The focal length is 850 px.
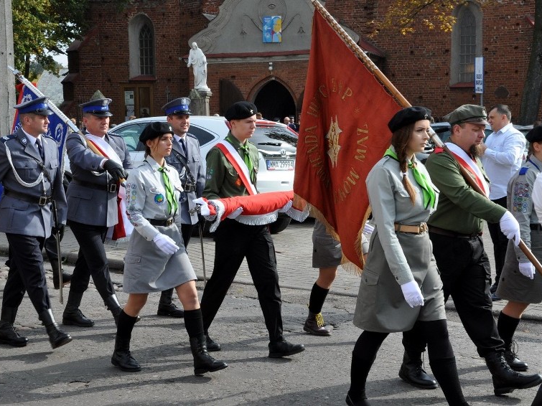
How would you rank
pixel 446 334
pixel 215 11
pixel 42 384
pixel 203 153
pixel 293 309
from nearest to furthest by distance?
pixel 446 334 → pixel 42 384 → pixel 293 309 → pixel 203 153 → pixel 215 11

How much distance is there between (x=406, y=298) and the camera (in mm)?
4649

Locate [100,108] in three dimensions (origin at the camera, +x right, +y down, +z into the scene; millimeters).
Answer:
(-1453, -803, 7293)

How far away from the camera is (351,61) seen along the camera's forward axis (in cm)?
595

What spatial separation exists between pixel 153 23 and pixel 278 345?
100 feet

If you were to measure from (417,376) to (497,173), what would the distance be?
431 centimetres

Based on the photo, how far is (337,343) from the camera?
681 centimetres

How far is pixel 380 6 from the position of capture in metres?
30.5

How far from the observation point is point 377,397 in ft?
17.7

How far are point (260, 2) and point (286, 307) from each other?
23988 millimetres

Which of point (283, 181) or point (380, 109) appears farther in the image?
point (283, 181)

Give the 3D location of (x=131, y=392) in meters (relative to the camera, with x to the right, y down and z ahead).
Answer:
(-0.91, 1.24, 5.62)

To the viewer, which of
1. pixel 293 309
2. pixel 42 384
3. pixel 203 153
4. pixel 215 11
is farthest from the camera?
pixel 215 11

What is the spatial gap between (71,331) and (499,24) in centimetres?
2489

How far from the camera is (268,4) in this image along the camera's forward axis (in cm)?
3069

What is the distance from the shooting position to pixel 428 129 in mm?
4979

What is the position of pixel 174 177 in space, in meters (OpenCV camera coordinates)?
(-0.70, -0.18, 6.19)

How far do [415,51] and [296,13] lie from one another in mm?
4441

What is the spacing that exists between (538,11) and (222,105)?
12.9 metres

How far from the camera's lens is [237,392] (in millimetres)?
5567

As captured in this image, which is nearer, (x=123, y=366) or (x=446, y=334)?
(x=446, y=334)

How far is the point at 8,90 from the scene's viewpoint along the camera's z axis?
1299 centimetres
